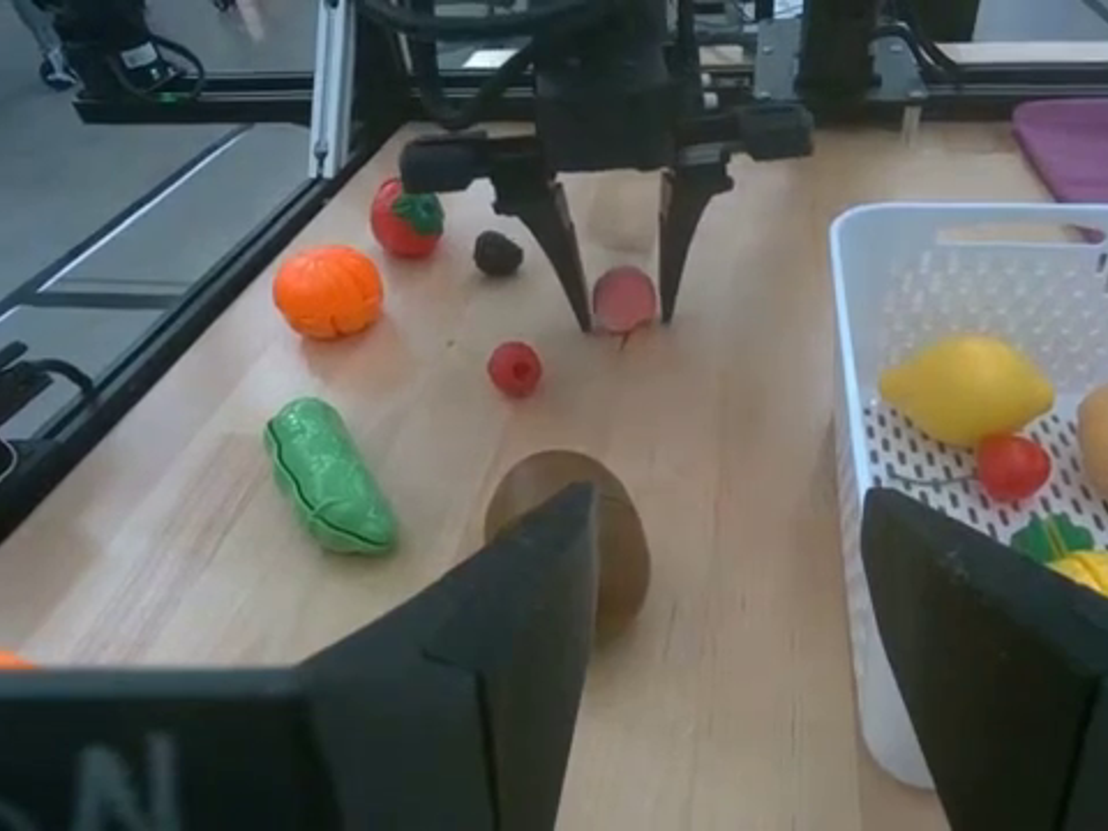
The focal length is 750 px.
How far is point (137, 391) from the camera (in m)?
0.37
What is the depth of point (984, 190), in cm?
48.1
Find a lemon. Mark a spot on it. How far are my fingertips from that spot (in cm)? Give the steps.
Where the fingertips would meet: pixel (731, 537), depth ≈ 10.9 cm
Lemon: pixel (970, 391), depth ≈ 28.5 cm
Forward = object depth - fingertip depth = 28.5 - 10.9 = 17.6 cm
Right of the fingertips ≈ 10.9 cm
Down from the fingertips ≈ -2.6 cm
Distance = √(forward² + right² + down²) = √(17.6² + 10.9² + (-2.6)²) = 20.9 cm
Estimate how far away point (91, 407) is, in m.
0.35
